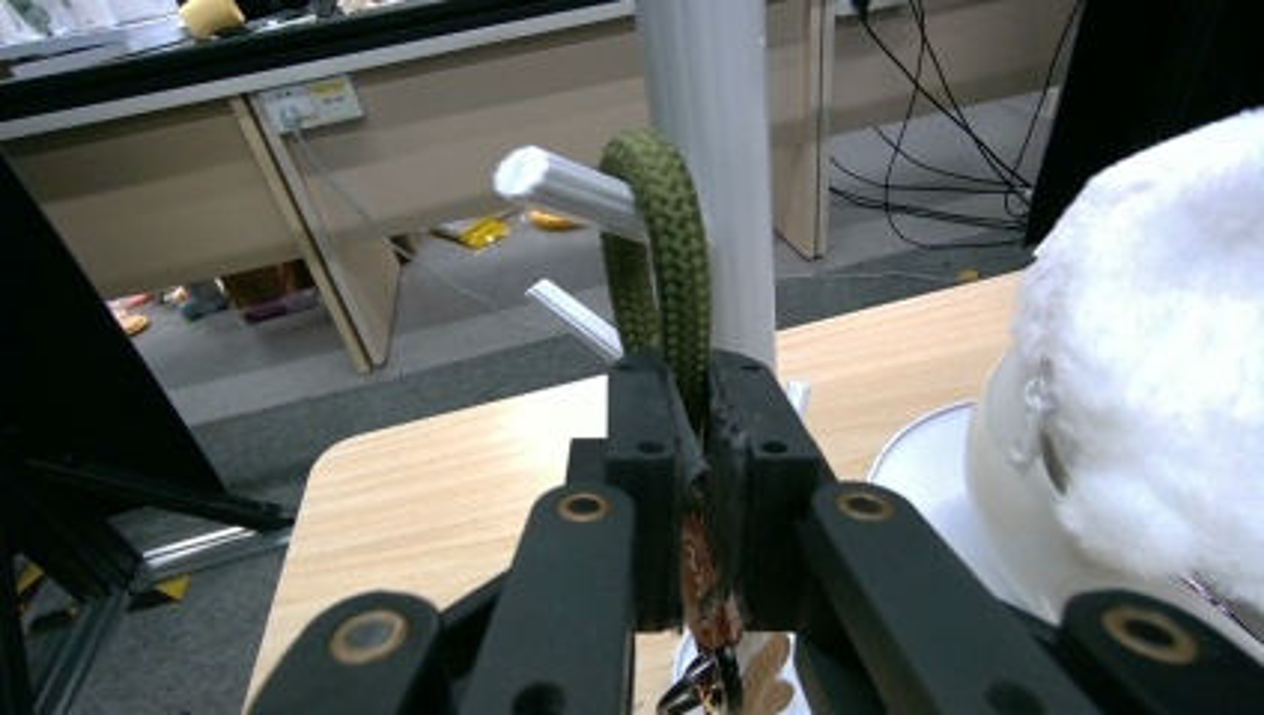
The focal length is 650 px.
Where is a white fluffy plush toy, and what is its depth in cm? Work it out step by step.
Location: (1140, 320)
Edges: (1138, 153), (1138, 573)
Size in the image = 573 - 153 = 420 px
Real size ~ 11.1 cm
Depth = focal length * real size / size in the image = 650 * 11.1 / 420 = 17.2 cm
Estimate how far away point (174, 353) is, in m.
1.82
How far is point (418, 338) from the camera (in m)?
1.72
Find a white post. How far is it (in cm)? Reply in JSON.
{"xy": [699, 34], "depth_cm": 9.8}
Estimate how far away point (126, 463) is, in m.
1.06
